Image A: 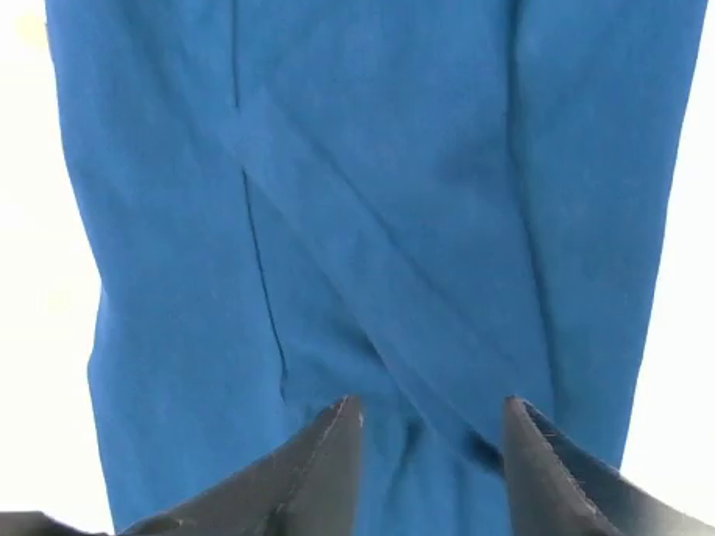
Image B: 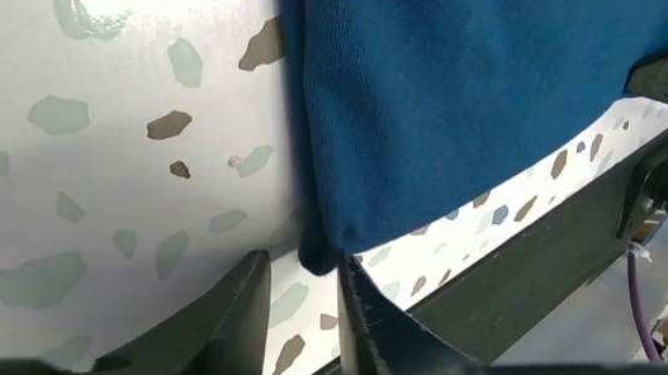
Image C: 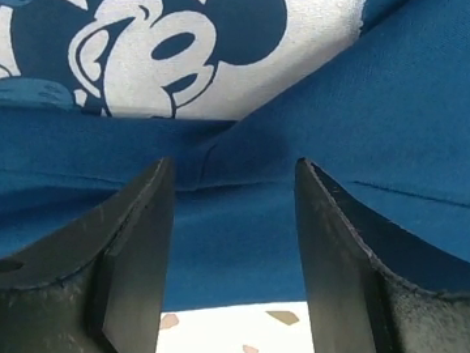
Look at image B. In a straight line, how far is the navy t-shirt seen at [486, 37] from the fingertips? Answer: roughly 3.7 inches
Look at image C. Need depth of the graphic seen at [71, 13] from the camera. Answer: The graphic seen at [71, 13] sits about 5.7 inches away.
